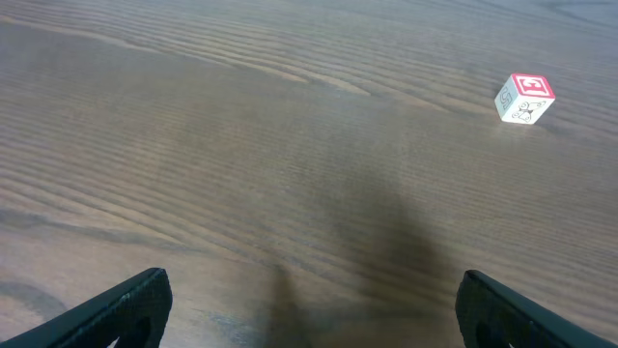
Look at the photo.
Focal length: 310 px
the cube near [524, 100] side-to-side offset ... 18.0 cm to the right.
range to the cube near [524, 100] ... 26.0 cm.
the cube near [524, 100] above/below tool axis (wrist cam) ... 1.4 cm up.
